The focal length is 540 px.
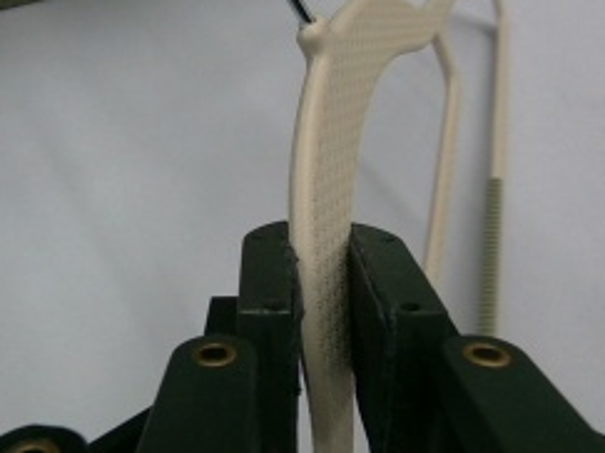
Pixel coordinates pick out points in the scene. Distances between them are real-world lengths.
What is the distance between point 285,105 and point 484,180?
0.093m

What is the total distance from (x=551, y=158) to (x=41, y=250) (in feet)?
0.716

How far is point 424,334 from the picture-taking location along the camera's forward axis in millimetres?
75

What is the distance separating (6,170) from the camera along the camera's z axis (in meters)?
0.208

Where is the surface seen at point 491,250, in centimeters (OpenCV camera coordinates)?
(7.2, 0.9, 21.1)

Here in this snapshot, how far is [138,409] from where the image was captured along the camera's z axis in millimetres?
162

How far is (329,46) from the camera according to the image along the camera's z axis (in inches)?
3.73

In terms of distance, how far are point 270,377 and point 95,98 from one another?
0.203 meters

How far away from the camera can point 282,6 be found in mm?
294

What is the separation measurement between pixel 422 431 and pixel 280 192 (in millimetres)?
149

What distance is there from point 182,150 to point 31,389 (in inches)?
4.32

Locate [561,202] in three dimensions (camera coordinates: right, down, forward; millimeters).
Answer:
(109, -10, 235)

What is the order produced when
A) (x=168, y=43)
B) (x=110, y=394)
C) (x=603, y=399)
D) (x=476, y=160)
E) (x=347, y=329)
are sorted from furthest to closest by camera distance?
1. (x=168, y=43)
2. (x=476, y=160)
3. (x=603, y=399)
4. (x=110, y=394)
5. (x=347, y=329)

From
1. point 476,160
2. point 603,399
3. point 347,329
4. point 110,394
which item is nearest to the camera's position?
point 347,329

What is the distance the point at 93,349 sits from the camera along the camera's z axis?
0.170m

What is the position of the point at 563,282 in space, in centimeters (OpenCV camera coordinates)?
(9.9, 2.1, 21.0)

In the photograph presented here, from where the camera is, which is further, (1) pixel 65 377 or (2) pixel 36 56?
(2) pixel 36 56

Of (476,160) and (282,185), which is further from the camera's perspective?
(476,160)

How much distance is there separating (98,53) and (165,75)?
0.118 feet

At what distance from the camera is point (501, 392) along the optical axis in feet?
0.206

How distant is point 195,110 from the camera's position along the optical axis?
24.0 cm

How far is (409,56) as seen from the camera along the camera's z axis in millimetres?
282

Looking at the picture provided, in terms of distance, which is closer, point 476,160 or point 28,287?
point 28,287
